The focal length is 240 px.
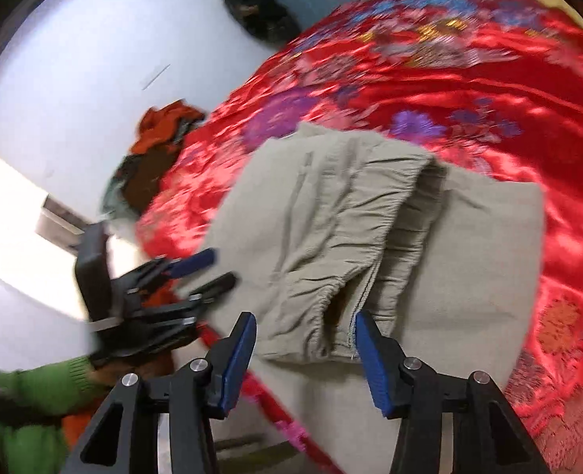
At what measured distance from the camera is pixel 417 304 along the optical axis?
0.415 feet

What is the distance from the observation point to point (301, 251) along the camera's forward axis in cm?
17.6

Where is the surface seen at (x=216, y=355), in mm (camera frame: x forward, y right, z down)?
(79, -29, 44)

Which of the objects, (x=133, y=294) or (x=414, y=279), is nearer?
(x=414, y=279)

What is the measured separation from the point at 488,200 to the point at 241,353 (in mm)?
172

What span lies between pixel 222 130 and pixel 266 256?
478 millimetres

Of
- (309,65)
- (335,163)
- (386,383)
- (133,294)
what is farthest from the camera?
(309,65)

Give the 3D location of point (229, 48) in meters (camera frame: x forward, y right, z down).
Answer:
(1.960, -0.677, -2.031)

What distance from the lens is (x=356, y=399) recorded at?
12.2cm

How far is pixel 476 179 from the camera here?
0.134m

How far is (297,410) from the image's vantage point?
139mm

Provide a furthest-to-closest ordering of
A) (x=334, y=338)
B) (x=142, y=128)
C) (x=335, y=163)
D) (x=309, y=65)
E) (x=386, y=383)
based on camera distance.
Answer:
(x=142, y=128)
(x=309, y=65)
(x=335, y=163)
(x=334, y=338)
(x=386, y=383)

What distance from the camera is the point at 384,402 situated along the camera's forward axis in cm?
5.9

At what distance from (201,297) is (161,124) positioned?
1.757 m

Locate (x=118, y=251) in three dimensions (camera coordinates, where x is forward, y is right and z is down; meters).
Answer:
(2.559, -2.244, 0.144)

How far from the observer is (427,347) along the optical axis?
0.366 ft

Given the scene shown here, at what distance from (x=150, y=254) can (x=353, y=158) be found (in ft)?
1.550

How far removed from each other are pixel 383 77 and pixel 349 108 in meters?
0.083

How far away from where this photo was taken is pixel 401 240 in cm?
14.0

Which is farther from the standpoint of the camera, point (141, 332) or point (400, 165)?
point (141, 332)

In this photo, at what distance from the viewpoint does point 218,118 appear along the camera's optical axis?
0.653 meters

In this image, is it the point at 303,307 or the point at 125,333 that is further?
the point at 125,333

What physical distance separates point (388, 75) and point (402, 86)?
4.8 centimetres
